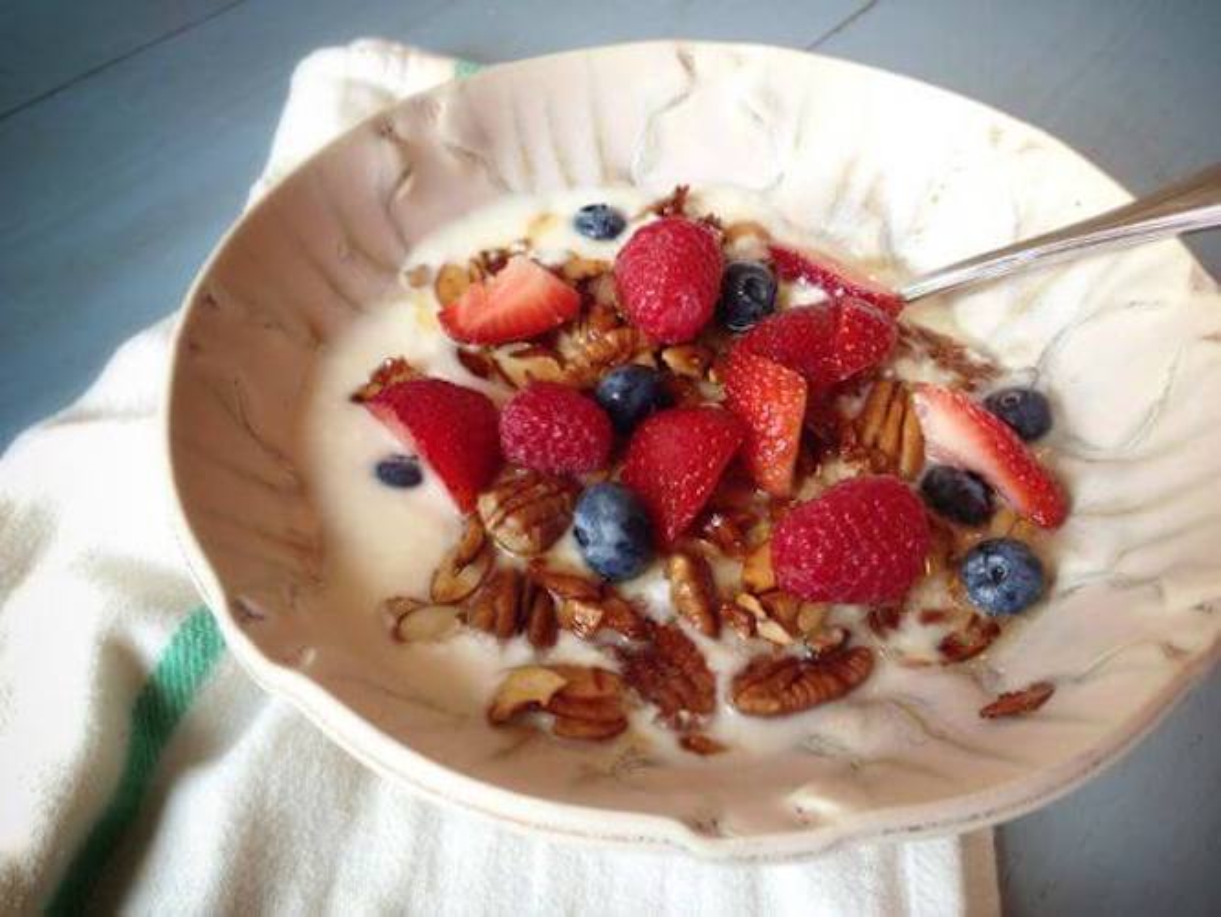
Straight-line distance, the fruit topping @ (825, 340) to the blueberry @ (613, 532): 5 cm.
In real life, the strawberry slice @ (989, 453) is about 3 cm long.
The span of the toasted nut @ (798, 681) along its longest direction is 2 cm.
